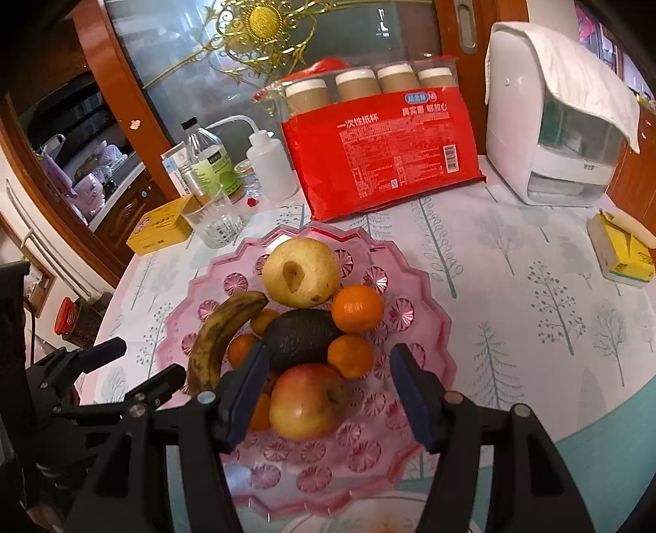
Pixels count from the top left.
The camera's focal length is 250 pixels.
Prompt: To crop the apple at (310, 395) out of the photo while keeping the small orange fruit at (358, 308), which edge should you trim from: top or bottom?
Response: bottom

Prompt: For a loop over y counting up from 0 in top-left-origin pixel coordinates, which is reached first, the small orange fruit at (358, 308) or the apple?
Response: the small orange fruit

